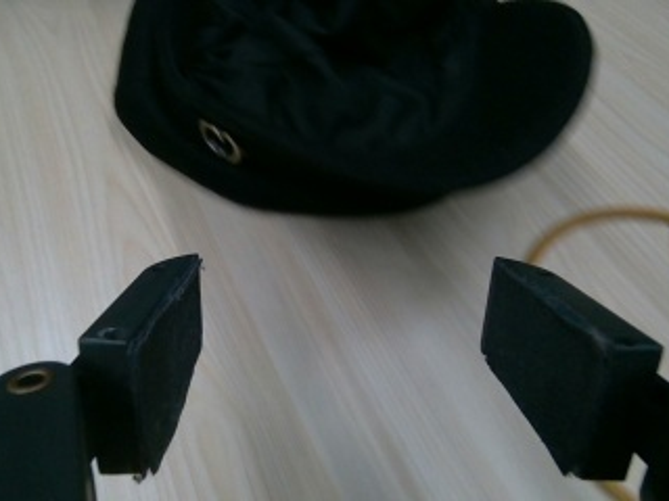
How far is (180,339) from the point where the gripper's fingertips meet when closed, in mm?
43

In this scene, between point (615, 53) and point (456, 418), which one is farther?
point (615, 53)

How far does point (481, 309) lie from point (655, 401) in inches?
5.83

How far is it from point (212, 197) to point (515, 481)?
184 mm

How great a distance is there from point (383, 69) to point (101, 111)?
0.165 m

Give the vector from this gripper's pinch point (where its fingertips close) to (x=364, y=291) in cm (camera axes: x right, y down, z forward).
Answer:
(1.4, 1.3, 10.1)

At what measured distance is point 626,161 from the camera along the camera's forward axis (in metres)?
0.278

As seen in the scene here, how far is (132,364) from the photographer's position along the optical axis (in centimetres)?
6.3

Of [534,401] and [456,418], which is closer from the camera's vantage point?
[534,401]

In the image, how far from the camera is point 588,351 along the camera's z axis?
0.237 ft

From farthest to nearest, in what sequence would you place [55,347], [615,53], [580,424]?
1. [615,53]
2. [55,347]
3. [580,424]

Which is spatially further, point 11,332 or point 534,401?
point 11,332

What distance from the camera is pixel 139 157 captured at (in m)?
0.240

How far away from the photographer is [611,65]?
32.7 cm

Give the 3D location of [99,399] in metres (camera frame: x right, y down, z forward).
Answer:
(-0.034, 0.022, 0.064)

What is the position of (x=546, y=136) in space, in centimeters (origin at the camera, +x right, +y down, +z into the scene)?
(8.6, -4.7, 19.2)

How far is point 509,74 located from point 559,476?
0.179 metres

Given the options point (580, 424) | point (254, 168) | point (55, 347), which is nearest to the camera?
point (580, 424)

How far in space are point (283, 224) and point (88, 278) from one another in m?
0.095

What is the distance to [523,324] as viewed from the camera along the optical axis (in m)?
0.088

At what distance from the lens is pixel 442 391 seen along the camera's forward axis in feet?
0.636

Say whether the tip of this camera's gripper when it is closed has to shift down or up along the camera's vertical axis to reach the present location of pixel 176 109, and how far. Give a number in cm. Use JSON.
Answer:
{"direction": "up", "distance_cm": 7.6}

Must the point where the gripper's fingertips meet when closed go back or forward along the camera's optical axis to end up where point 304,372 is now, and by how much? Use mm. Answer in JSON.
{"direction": "forward", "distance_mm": 77}

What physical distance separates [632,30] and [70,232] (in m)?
0.407

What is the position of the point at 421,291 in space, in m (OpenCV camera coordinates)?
(0.040, 0.019, 0.218)

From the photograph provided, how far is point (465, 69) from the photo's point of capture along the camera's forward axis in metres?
0.248

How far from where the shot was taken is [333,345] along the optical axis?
198mm
